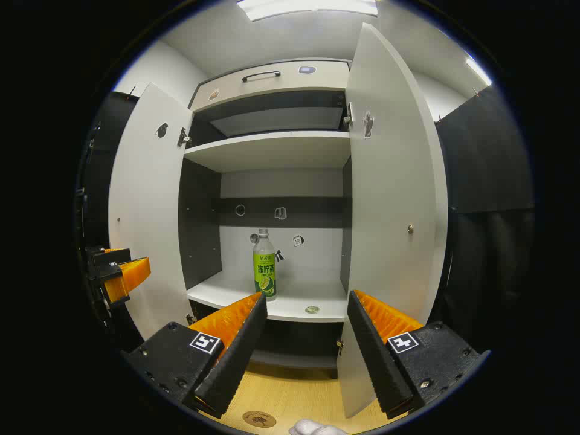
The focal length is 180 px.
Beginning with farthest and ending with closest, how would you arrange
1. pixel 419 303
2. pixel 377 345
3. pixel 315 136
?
pixel 315 136
pixel 419 303
pixel 377 345

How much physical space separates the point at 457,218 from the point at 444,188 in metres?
1.035

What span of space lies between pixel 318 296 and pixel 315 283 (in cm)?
11.8

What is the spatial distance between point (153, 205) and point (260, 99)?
0.432 m

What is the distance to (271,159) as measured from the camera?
1.795 ft

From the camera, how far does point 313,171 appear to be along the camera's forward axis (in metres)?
0.648

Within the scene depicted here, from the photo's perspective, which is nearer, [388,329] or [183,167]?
[388,329]

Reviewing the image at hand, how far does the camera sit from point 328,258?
63.6 centimetres

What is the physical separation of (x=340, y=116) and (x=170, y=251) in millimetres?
697

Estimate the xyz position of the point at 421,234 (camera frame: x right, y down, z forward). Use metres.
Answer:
(0.108, 0.013, 0.121)

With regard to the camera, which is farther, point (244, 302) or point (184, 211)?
point (184, 211)

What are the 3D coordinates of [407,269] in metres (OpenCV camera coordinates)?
(0.109, 0.053, 0.137)

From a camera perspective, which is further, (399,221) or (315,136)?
(315,136)

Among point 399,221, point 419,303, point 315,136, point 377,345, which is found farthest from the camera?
point 315,136

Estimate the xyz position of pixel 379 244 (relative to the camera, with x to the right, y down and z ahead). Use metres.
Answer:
(0.118, 0.040, 0.221)

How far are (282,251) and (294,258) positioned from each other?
0.055 m

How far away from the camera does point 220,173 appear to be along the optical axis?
0.686 meters

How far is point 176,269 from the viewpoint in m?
0.409

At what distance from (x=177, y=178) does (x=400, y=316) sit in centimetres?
56.5

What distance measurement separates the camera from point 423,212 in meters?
0.119

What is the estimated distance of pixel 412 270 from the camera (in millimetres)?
128

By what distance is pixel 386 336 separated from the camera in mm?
68

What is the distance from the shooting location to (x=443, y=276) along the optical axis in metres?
0.758
